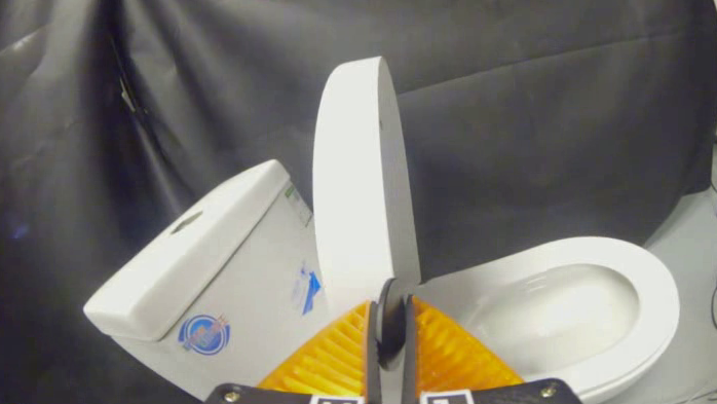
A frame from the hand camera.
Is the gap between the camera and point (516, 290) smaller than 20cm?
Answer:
No.
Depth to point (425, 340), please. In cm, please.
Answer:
About 10.7cm.
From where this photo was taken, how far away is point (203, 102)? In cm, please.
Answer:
About 65.1cm.
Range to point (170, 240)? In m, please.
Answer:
About 0.311m.
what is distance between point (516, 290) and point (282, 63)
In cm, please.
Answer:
About 67.0cm.
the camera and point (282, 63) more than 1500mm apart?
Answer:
No.
